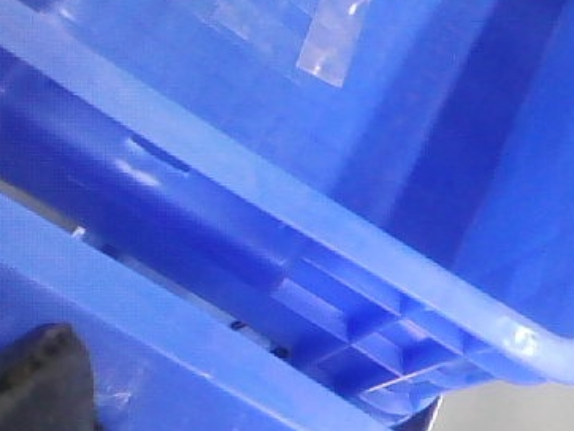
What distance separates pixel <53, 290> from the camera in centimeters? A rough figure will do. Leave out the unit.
20

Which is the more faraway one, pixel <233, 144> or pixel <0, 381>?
pixel <233, 144>

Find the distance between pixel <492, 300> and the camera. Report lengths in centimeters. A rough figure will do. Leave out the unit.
24

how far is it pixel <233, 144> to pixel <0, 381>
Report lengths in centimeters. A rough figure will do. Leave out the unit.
15

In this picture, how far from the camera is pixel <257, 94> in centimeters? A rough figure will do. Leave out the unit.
44

